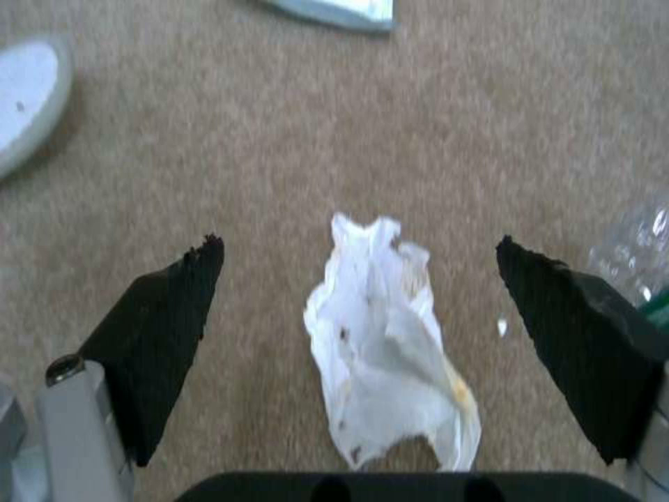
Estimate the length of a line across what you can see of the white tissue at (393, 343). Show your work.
True span ≈ 6.5 cm
Edges: (316, 361), (440, 333)
Apparent span = sqrt((440 - 316)^2 + (361 - 333)^2) = 127 px
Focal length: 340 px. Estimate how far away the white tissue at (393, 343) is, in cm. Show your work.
Depth = focal length * true span / apparent span = 340 * 6.5 / 127 = 17.4 cm
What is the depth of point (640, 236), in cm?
16.1
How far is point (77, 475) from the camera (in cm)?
5.4
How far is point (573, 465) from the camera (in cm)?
16.7
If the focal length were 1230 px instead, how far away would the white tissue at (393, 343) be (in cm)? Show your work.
Depth = focal length * true span / apparent span = 1230 * 6.5 / 127 = 63.0 cm
